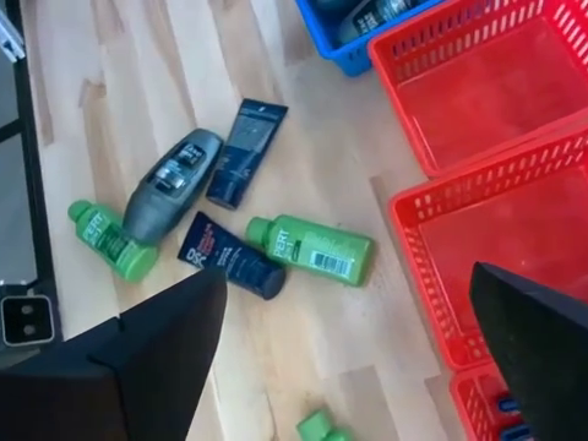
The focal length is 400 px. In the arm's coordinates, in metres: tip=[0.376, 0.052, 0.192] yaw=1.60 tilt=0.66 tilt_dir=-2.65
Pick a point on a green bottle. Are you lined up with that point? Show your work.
Green bottle: at (128, 256)
Where the gripper would land if lowered vertically: (423, 304)
Gap right in the image ≈ -0.241 m
Gap up in the image ≈ 0.039 m
Image right, in the arm's axes = (cos(yaw), sin(yaw)) = (cos(1.60), sin(1.60)) = (-0.029, 1.000)
Image up, in the arm's axes = (-sin(yaw), cos(yaw)) = (-1.000, -0.029)
Move = gap right * image right + gap up * image up = -0.241 * (-0.029, 1.000) + 0.039 * (-1.000, -0.029) = (-0.032, -0.242) m
New position = tip + move = (0.376, 0.052) + (-0.032, -0.242) = (0.344, -0.190) m
Distance to move = sqrt((-0.032)^2 + (-0.242)^2) = 0.244 m
Lined up (within 0.02 m)? 0.244 >= 0.02, so no
